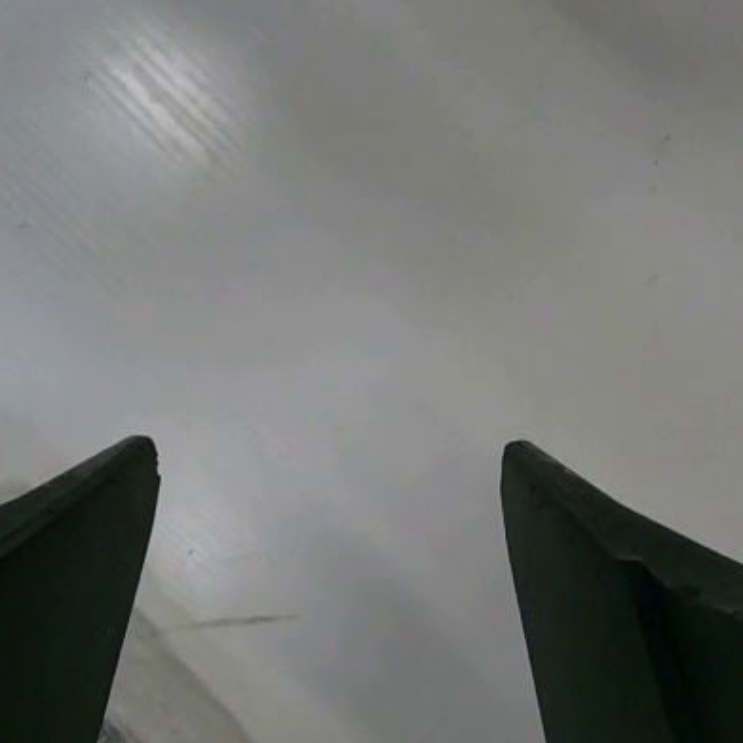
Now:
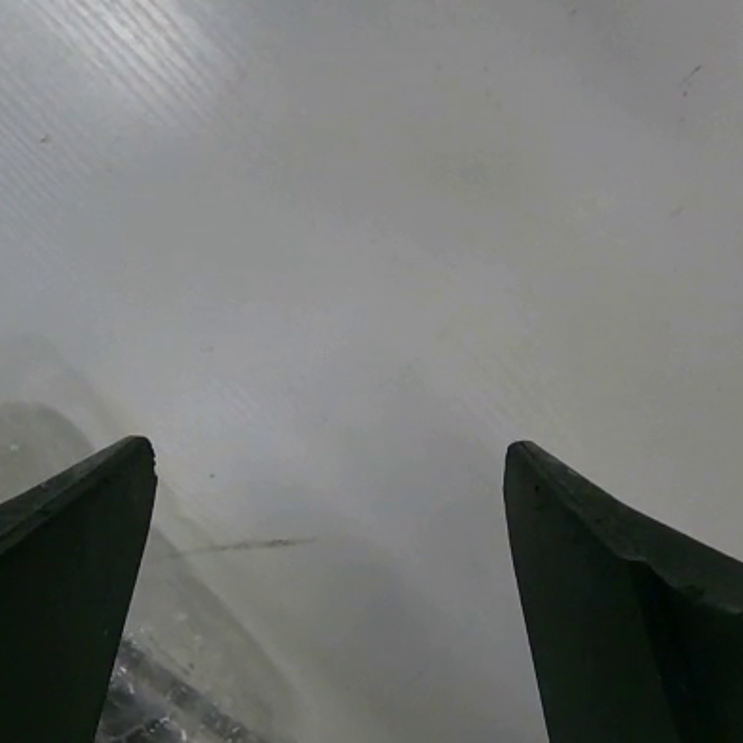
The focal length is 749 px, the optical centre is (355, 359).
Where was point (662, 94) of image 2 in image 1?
[631, 167]
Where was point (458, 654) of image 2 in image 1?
[445, 733]
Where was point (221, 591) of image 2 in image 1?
[200, 669]
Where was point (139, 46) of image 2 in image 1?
[115, 136]
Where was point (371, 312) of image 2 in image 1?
[346, 387]
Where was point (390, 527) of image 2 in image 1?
[371, 602]
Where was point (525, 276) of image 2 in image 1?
[500, 349]
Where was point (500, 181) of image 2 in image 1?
[472, 256]
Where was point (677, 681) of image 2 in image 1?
on the gripper
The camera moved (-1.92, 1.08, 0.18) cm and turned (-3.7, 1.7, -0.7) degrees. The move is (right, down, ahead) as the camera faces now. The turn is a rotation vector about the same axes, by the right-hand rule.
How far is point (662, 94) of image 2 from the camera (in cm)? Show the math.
In image 1: (631, 167)
Lens distortion: small
Without the rotation = (631, 167) rotated by (3.7, -1.7, 0.7) degrees = (614, 120)
Disparity in x = 614 - 662 = -48 px
Pixels from centre = 614 - 355 = 259 px
Depth = (focal length * move right - pixels from centre * move ahead) / disparity = (749 * (-1.92) - 259 * 0.18) / (-48) = (-1438.08 - 46.62) / (-48) = -1484.7 / (-48) = 30.9 cm
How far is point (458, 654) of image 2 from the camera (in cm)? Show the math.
In image 1: (445, 733)
Lens distortion: small
Without the rotation = (445, 733) rotated by (3.7, -1.7, 0.7) degrees = (416, 674)
Disparity in x = 416 - 458 = -42 px
Pixels from centre = 416 - 355 = 61 px
Depth = (focal length * move right - pixels from centre * move ahead) / disparity = (749 * (-1.92) - 61 * 0.18) / (-42) = (-1438.08 - 10.98) / (-42) = -1449.06 / (-42) = 34.5 cm
